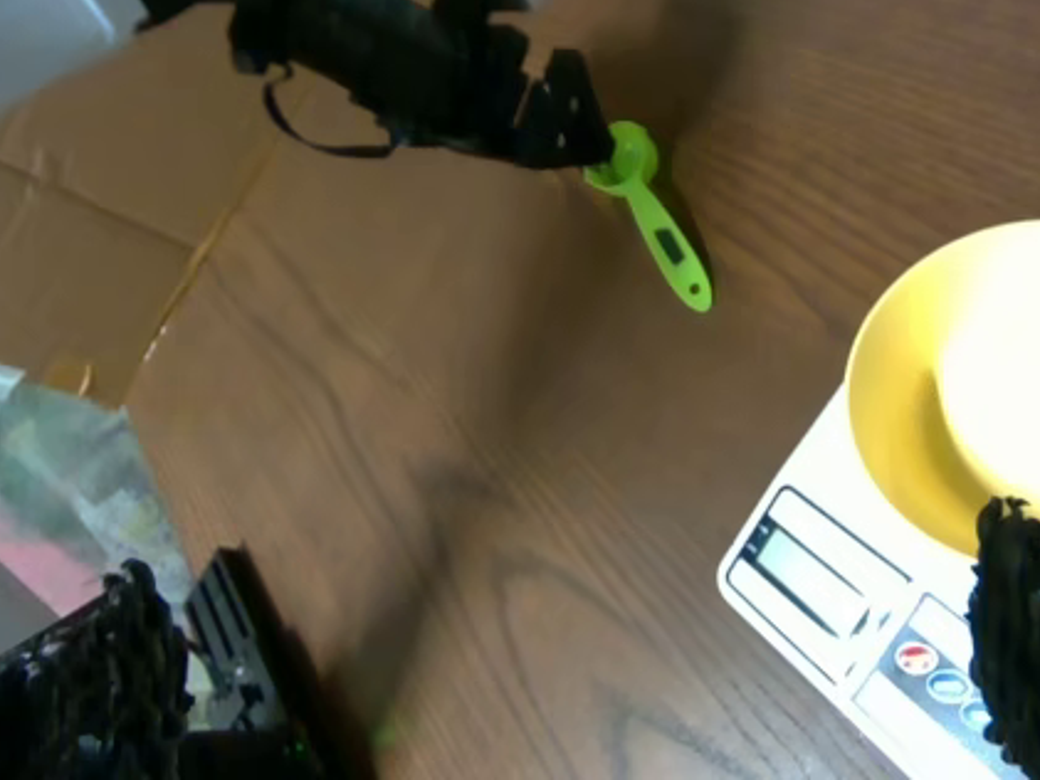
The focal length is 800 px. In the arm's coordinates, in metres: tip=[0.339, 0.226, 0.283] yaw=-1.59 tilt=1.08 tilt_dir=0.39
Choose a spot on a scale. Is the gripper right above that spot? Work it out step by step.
Scale: pixel (841, 581)
Where the gripper would land: (1017, 732)
Error right in the picture ≈ -0.049 m
Error up in the picture ≈ 0.058 m
Picture right, in the arm's axes = (cos(yaw), sin(yaw)) = (cos(-1.59), sin(-1.59)) = (-0.019, -1.000)
Picture up, in the arm's axes = (-sin(yaw), cos(yaw)) = (1.000, -0.019)
Move = error right × picture right + error up × picture up = -0.049 × (-0.019, -1.000) + 0.058 × (1.000, -0.019) = (0.059, 0.048) m
Goal = tip + move = (0.339, 0.226) + (0.059, 0.048) = (0.398, 0.274) m
Length of the move = √(0.059² + 0.048²) = 0.076 m
Lined up (within 0.02 m)? 0.076 ≥ 0.02, so no
